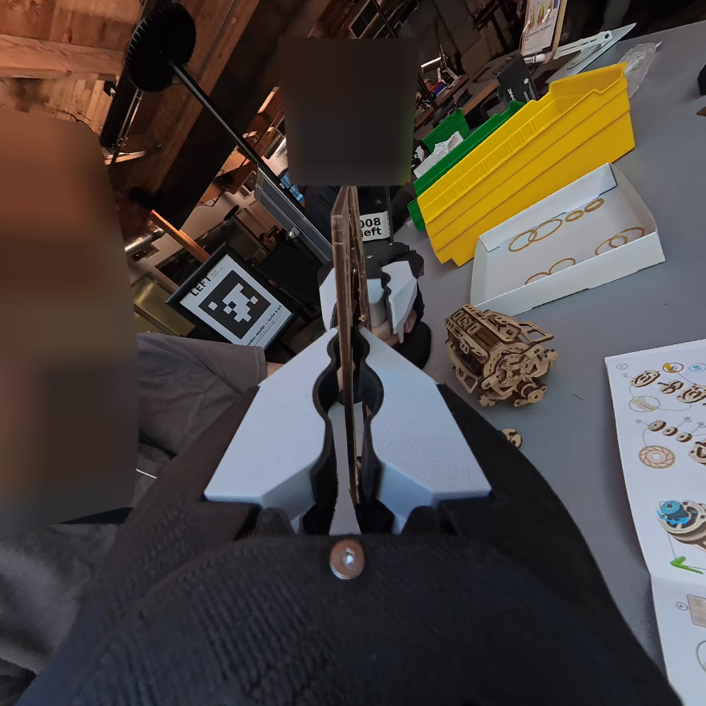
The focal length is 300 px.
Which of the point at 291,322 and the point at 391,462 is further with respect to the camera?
the point at 291,322

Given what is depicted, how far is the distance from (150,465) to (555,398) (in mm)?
429

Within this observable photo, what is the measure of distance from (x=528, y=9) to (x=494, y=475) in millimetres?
1471

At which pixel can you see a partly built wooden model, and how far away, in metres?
(496, 366), 0.239 metres

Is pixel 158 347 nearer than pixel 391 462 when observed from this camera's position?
No

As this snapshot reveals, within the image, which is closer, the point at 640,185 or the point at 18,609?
the point at 18,609

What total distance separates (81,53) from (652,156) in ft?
15.494

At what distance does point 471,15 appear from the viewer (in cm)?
455.2

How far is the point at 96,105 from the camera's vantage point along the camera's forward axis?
358.1 centimetres

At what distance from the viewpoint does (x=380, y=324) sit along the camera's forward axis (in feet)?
0.948

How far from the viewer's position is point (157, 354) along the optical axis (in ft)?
1.360

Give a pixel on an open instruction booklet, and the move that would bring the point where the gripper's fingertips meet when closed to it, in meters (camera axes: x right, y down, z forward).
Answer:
[668,458], offset (0.180, 0.073, 0.014)

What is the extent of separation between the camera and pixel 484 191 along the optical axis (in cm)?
44.2

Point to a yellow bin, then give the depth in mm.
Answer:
[535, 160], 414 mm

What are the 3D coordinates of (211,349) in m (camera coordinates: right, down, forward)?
(-0.227, -0.005, 0.477)

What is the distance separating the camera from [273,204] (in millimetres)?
837

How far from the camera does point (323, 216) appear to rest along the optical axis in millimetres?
983

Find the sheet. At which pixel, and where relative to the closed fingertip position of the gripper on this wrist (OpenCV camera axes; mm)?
(345, 267), offset (-1, -16, -52)

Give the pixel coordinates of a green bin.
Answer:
(447,129)

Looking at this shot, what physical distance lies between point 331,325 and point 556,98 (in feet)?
2.106

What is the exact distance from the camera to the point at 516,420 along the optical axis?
26.4 centimetres

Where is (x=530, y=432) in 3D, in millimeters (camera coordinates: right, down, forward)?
(149, 67, 248)
